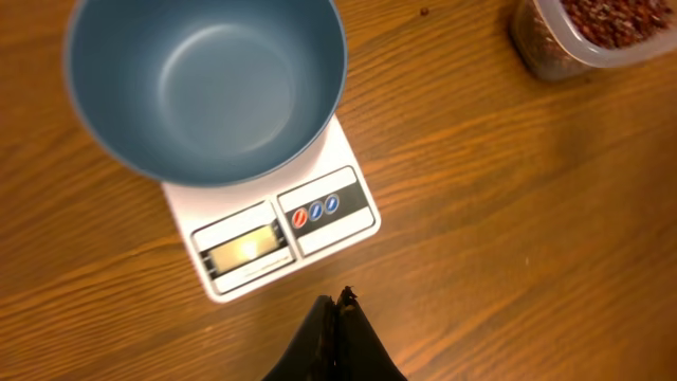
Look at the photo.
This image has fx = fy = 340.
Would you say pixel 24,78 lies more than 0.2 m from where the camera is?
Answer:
yes
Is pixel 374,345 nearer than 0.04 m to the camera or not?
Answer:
no
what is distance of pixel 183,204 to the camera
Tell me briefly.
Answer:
Looking through the camera, pixel 183,204 is about 0.269 m away.
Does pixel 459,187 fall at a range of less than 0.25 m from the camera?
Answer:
no
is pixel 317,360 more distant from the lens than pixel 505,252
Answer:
no
